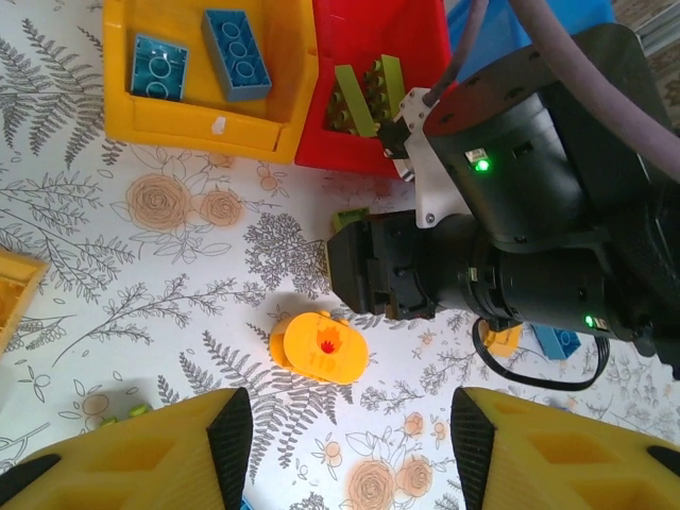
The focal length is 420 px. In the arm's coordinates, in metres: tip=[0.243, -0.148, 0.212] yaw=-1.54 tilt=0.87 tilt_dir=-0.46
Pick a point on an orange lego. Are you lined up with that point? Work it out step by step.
Orange lego: pixel (320, 345)
Spot straight below the gripper: (198, 390)
Offset right in the image ≈ 0.071 m
Offset up in the image ≈ 0.027 m
Image right, in the arm's axes = (cos(yaw), sin(yaw)) = (cos(-1.54), sin(-1.54)) = (0.031, -1.000)
Image up, in the arm's axes = (-sin(yaw), cos(yaw)) = (1.000, 0.031)
Move = offset right × image right + offset up × image up = 0.071 × (0.031, -1.000) + 0.027 × (1.000, 0.031) = (0.029, -0.070) m
New position = tip + move = (0.243, -0.148) + (0.029, -0.070) = (0.272, -0.218) m
Length of the move = √(0.029² + (-0.070)²) = 0.076 m
Lined up (within 0.02 m)? 0.076 ≥ 0.02, so no
